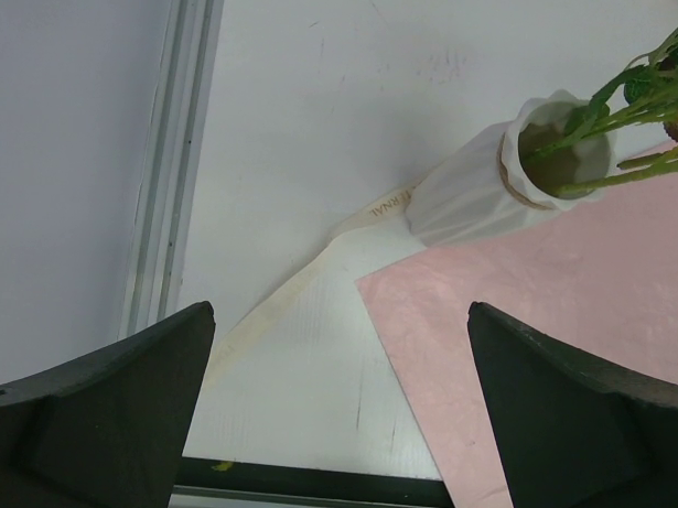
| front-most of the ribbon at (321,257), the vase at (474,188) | the vase |
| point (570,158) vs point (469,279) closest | point (570,158) |
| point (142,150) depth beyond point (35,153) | 0.17 m |
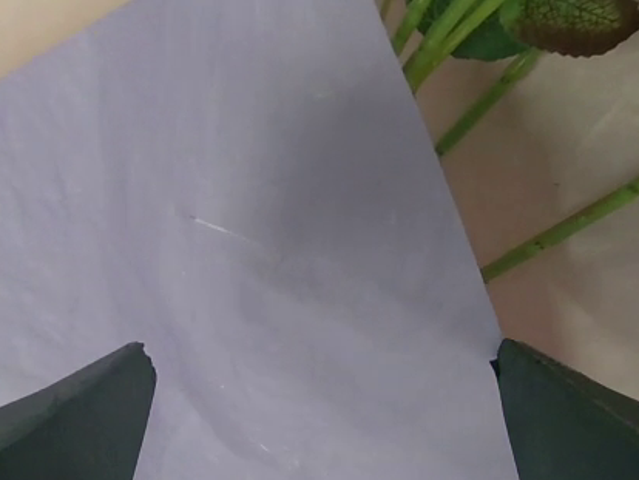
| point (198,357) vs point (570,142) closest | point (570,142) |
